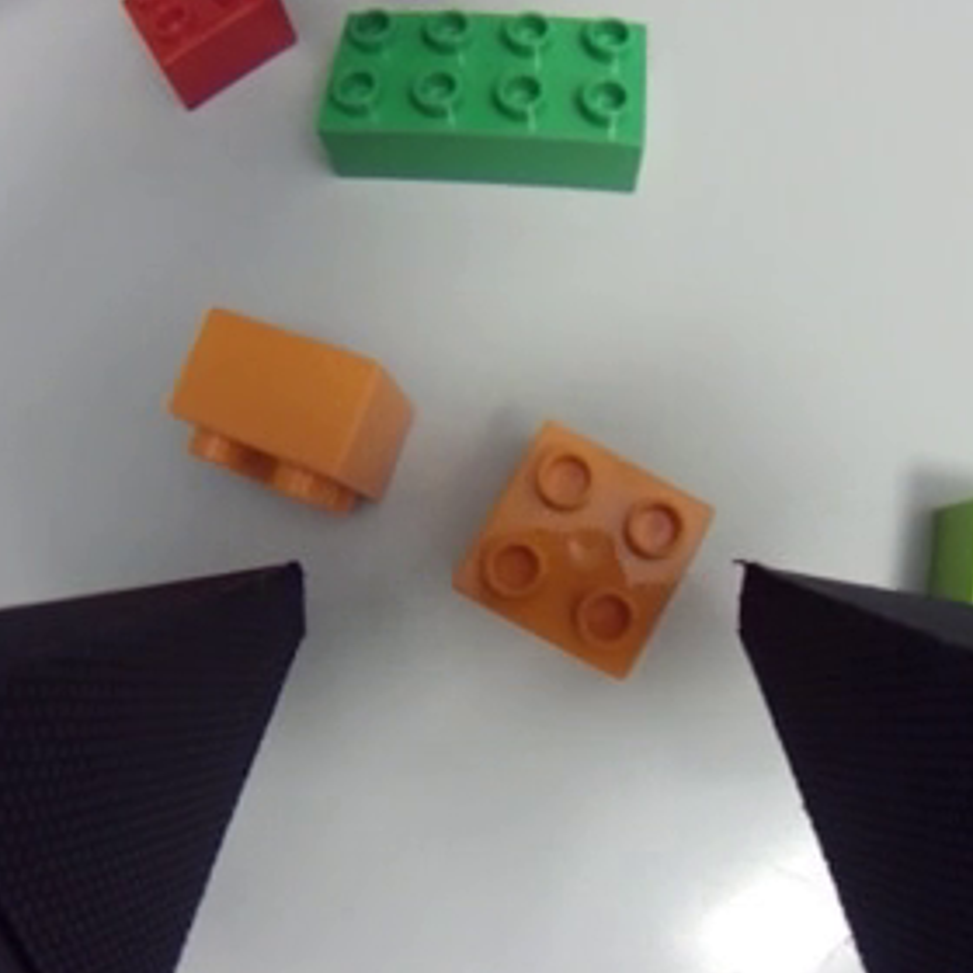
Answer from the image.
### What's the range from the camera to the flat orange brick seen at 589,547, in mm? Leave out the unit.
122

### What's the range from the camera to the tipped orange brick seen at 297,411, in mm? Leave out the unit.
116

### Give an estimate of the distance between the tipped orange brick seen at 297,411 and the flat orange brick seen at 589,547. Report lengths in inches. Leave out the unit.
1.9

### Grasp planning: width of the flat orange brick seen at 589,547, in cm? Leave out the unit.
3.2

